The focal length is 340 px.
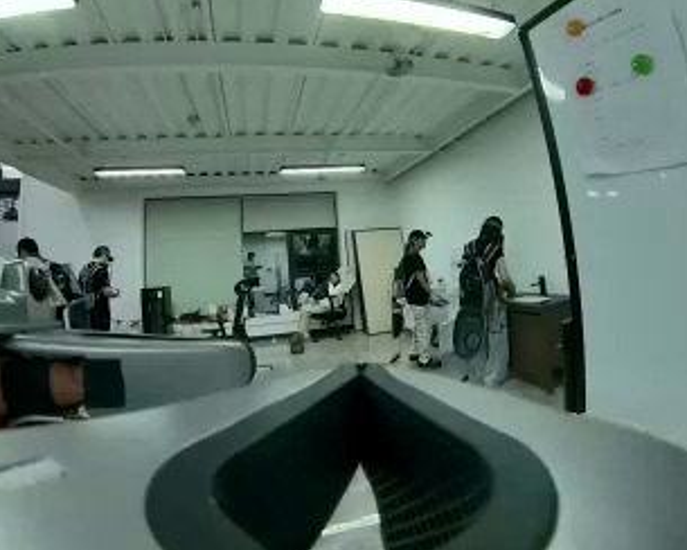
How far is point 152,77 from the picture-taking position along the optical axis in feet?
7.459

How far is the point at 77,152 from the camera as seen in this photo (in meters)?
3.302

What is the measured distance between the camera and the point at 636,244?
403mm

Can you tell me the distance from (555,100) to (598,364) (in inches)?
18.33

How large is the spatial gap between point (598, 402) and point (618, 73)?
0.545 meters

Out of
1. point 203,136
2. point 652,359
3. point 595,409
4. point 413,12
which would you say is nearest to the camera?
point 652,359

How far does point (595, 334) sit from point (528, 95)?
319.1 centimetres

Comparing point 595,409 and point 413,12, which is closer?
point 595,409

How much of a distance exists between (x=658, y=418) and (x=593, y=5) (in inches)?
26.27

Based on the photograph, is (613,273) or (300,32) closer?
(613,273)

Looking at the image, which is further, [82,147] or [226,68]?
[82,147]

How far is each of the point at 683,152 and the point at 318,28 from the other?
7.564 feet

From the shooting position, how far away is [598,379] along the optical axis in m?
0.494

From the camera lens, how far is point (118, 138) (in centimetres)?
338.8

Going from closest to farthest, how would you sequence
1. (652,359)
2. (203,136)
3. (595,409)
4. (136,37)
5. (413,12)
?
(652,359) < (595,409) < (413,12) < (136,37) < (203,136)

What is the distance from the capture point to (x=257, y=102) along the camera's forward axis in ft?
9.593

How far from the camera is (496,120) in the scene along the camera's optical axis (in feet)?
10.453

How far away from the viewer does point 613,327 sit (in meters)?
0.459

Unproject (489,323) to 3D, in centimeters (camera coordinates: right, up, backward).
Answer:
(122.6, -44.3, -276.6)

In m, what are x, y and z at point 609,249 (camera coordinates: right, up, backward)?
(0.417, 0.024, -0.447)

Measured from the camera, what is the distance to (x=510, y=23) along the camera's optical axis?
4.806ft

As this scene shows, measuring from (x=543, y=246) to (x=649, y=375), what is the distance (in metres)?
2.952

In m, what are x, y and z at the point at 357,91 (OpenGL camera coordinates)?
(0.108, 1.716, -2.876)
